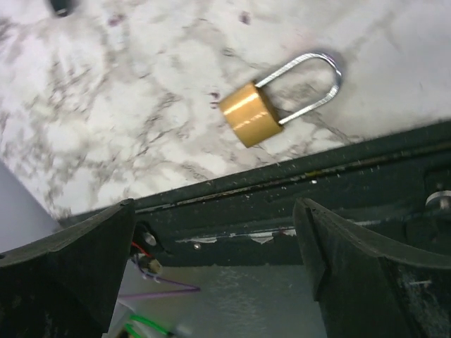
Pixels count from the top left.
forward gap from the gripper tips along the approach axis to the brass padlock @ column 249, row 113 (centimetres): 12.9
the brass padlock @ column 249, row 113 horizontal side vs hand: right
